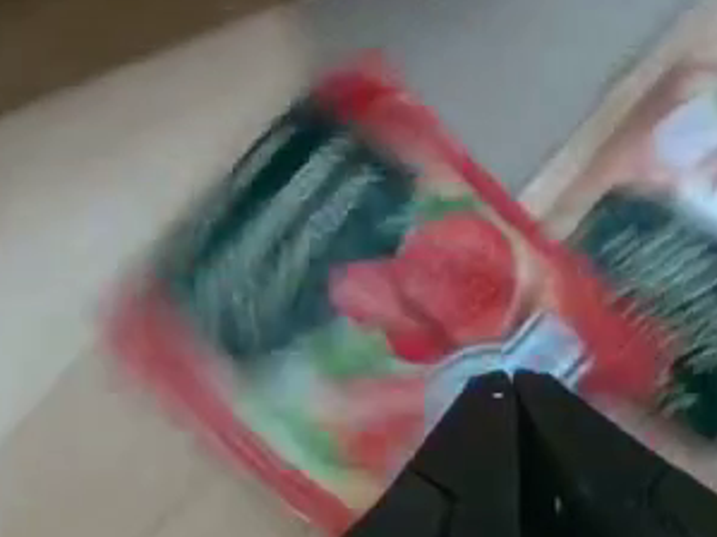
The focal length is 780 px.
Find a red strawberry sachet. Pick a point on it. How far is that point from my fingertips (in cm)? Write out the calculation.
Where the fingertips would meet: at (503, 392), depth: about 11.0 cm
Red strawberry sachet: at (358, 281), depth: about 12.9 cm
Ahead = object depth - fingertip depth = 12.9 - 11.0 = 1.9 cm
Right of the fingertips: about -2.2 cm
Down from the fingertips: about -1.5 cm
Straight-line distance = sqrt(ahead^2 + right^2 + down^2) = sqrt(1.9^2 + (-2.2)^2 + (-1.5)^2) = 3.3 cm
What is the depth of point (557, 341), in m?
0.134
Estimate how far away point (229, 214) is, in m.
0.127
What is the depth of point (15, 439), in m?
0.117
